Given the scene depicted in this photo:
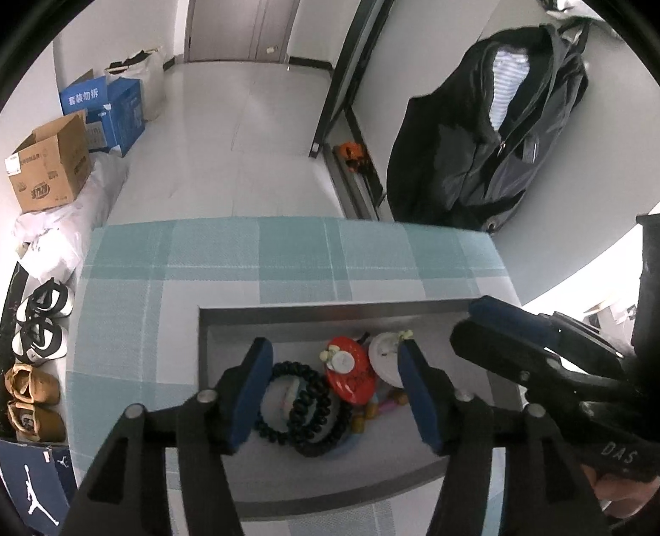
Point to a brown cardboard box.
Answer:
[48,162]

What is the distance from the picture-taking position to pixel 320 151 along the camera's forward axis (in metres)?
1.000

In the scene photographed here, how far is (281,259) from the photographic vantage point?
203mm

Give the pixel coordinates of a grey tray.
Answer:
(231,327)

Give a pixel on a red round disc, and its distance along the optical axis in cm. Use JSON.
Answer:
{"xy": [348, 370], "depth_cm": 12.6}

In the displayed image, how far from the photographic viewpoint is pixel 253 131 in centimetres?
98.9

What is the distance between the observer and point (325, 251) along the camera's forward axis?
21.9 centimetres

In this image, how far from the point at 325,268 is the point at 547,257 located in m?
0.355

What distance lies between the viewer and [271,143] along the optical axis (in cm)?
96.6

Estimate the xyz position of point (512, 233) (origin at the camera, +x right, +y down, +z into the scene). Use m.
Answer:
(0.317, -0.064, 0.373)

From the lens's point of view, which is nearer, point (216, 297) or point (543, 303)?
point (216, 297)

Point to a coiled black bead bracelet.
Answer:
[307, 406]

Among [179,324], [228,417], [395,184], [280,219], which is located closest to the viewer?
[228,417]

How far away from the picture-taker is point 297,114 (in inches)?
45.57

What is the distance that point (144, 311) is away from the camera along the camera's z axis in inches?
5.85

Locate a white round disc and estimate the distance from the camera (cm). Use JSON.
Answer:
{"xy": [384, 357], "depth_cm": 15.6}

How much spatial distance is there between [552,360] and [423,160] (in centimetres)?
36.8

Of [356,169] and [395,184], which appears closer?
[395,184]

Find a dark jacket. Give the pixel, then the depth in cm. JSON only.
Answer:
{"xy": [482, 132], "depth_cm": 24.4}

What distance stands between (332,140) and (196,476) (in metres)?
1.201

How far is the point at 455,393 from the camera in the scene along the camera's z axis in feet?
0.237

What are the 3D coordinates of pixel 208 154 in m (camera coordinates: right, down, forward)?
(-0.459, -0.436, 0.852)

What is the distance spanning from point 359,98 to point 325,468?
4.621 feet
